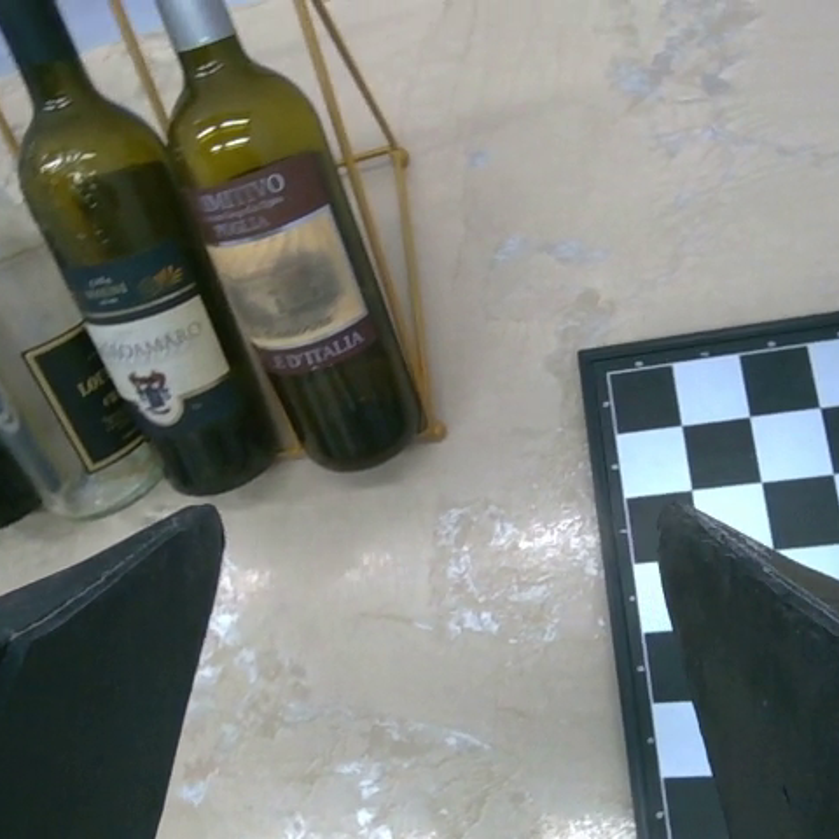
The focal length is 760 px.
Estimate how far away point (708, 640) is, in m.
0.131
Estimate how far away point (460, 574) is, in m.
0.448
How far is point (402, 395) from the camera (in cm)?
42.5
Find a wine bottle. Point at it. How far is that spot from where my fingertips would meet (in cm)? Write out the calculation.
Where the fingertips would meet: pixel (432, 564), depth ≈ 14.8 cm
Wine bottle: pixel (250, 149), depth ≈ 33.6 cm
Ahead = object depth - fingertip depth = 33.6 - 14.8 = 18.8 cm
Right of the fingertips ≈ -8.3 cm
Down from the fingertips ≈ -15.1 cm
Distance = √(ahead² + right² + down²) = √(18.8² + (-8.3)² + (-15.1)²) = 25.5 cm
